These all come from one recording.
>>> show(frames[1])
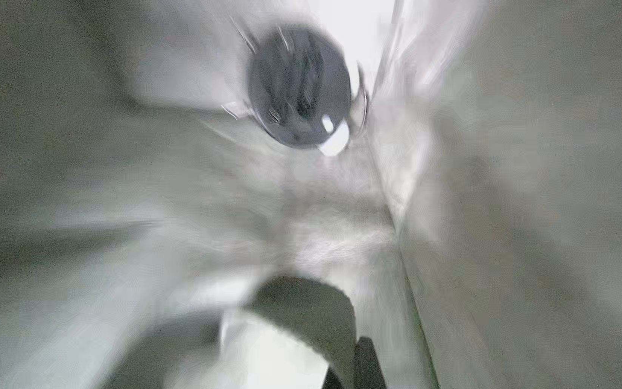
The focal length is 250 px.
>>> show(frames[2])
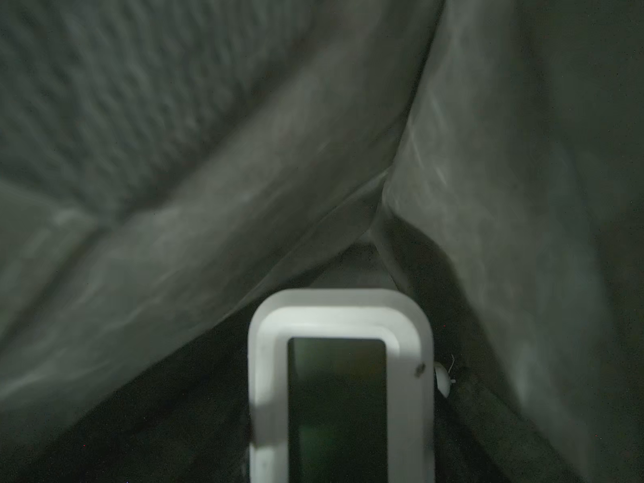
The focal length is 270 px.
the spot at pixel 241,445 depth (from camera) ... 76 millimetres
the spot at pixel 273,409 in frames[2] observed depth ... 70 millimetres
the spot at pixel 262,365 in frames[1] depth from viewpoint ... 167 millimetres
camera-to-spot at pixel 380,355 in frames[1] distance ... 192 millimetres
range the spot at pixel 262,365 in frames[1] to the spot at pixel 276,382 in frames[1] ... 108 millimetres
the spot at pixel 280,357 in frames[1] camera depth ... 161 millimetres
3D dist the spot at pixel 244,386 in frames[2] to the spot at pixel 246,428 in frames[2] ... 12 millimetres
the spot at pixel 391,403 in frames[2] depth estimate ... 75 millimetres
